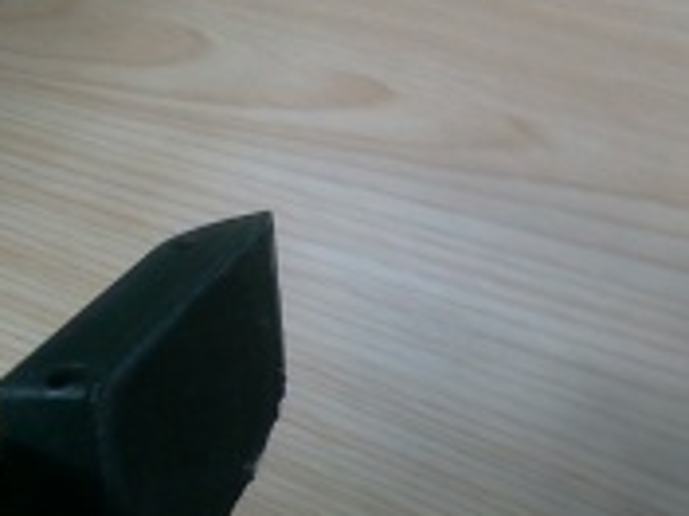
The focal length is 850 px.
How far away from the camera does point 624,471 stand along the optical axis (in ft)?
0.45

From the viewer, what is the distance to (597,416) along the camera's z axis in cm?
14.4

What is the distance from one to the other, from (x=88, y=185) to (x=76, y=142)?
14mm

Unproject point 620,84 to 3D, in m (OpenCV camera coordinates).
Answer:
(0.060, -0.038, 0.176)

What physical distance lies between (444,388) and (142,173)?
0.279ft

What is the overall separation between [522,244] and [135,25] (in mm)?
116

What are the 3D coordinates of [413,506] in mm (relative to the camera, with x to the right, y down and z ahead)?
(12, 42, 145)

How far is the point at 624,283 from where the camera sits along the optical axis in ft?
0.51

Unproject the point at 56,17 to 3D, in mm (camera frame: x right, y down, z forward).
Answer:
(-70, -60, 229)

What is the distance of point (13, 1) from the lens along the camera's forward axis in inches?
9.30

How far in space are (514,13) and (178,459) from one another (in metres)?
0.15

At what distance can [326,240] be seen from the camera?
0.580 feet

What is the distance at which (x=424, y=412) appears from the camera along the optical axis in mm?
153

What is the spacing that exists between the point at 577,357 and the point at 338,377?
0.04 m

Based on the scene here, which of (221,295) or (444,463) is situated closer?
(221,295)

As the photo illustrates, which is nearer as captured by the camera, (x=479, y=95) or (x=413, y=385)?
(x=413, y=385)

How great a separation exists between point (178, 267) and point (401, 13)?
134 mm

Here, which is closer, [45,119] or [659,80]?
[659,80]

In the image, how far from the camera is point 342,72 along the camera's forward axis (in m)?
0.20

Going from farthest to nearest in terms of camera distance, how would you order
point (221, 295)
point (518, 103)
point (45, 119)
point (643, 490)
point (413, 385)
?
point (45, 119), point (518, 103), point (413, 385), point (643, 490), point (221, 295)

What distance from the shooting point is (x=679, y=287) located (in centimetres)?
15.1

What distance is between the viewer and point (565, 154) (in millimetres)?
172

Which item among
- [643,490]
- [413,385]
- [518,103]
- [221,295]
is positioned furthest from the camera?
[518,103]
